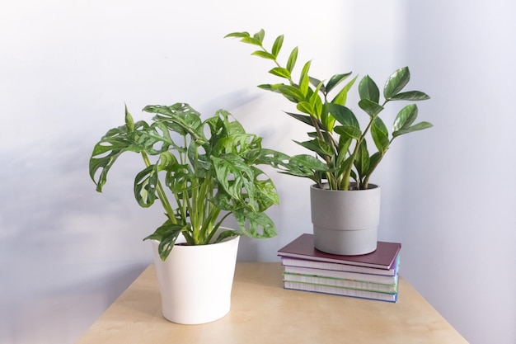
How far away does the stack of book sit from the point where this was shot in feet?
Answer: 4.0 ft
Could you check if the monstera plant at x=194, y=174 is closer to the camera than 2 ft?
Answer: No
From the camera, how far is the gray ceramic pot at x=345, y=219 in feet?
Answer: 4.0 ft
